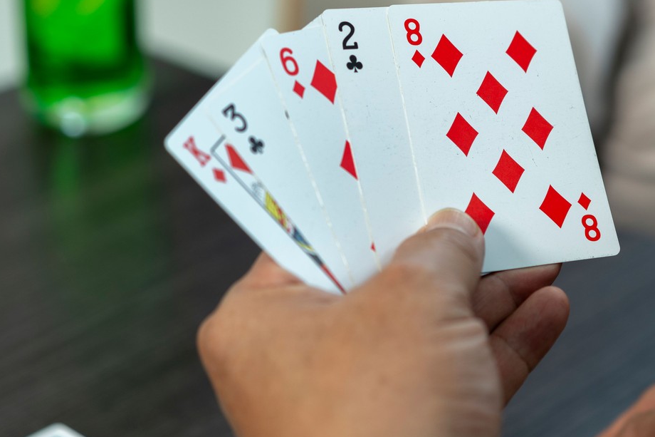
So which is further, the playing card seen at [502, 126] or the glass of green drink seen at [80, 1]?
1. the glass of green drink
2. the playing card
1
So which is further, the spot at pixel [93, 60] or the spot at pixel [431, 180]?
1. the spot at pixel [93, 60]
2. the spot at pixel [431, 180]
1
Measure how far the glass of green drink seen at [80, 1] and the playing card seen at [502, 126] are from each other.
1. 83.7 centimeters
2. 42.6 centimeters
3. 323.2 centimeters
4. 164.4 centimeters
2
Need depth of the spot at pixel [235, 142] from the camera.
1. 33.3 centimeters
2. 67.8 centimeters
2
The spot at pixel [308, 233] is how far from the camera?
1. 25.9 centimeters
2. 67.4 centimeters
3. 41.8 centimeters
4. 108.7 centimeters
2
